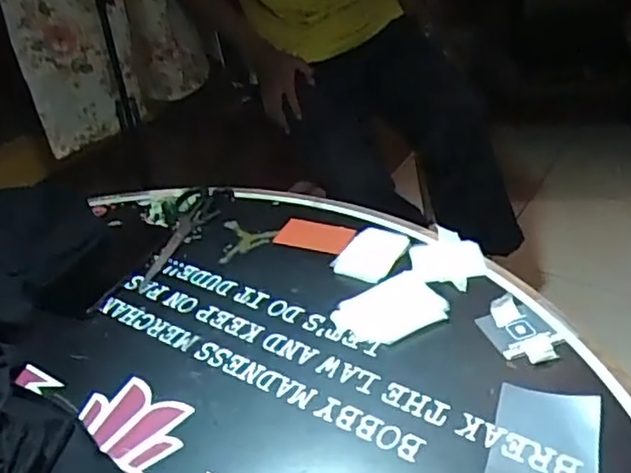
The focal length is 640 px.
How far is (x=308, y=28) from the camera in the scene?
139.6 cm

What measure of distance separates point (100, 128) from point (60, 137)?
0.237 feet

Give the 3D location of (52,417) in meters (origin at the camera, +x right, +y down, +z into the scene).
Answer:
(-0.213, 0.147, 0.521)

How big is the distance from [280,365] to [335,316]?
0.248ft

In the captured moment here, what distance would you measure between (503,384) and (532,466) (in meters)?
0.078

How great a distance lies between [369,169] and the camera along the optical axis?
4.454ft

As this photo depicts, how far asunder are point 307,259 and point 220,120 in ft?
3.114

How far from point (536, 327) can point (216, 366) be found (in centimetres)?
29.8

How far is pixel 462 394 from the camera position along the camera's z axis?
1.770ft

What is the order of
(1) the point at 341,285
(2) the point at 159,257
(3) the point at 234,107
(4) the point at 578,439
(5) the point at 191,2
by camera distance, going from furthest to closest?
(3) the point at 234,107, (5) the point at 191,2, (2) the point at 159,257, (1) the point at 341,285, (4) the point at 578,439

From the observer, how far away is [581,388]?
523 mm

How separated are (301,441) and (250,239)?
29.2 cm

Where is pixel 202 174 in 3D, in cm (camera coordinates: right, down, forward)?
(-29.7, -16.2, 168.2)

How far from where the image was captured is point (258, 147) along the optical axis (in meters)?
1.657

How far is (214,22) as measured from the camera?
1.326m

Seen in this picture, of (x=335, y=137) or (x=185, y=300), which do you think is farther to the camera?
(x=335, y=137)

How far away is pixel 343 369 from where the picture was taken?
573 millimetres

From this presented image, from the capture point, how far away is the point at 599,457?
0.476 meters

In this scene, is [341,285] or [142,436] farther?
[341,285]

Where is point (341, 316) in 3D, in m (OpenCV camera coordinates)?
(0.026, 0.077, 0.625)

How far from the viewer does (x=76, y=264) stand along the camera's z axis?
738 millimetres

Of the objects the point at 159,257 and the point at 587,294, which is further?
the point at 587,294

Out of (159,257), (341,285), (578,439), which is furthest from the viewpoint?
(159,257)
